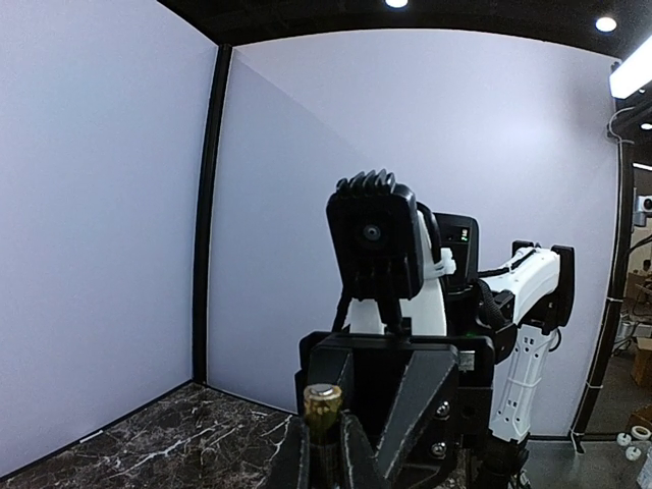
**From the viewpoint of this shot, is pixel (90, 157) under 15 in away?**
nope

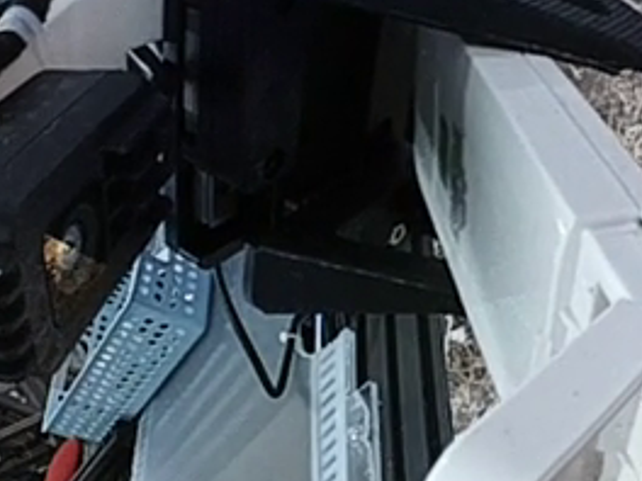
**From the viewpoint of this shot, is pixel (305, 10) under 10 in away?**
yep

